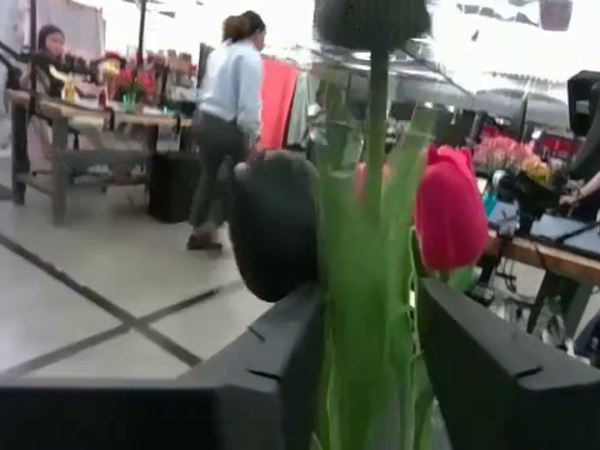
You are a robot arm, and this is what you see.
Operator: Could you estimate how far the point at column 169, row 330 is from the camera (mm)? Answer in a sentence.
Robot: From the lens, the point at column 169, row 330 is about 2059 mm away.
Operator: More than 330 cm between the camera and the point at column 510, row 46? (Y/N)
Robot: Y
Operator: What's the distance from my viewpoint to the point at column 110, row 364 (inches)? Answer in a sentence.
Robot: The point at column 110, row 364 lies at roughly 70 in from the camera.
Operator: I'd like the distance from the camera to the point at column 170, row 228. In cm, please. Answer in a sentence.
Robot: From the viewpoint of this photo, the point at column 170, row 228 is 334 cm away.
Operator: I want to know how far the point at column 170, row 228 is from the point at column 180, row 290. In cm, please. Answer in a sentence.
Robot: distance from the point at column 170, row 228 to the point at column 180, row 290 is roughly 103 cm
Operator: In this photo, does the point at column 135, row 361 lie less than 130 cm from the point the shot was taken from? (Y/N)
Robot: N
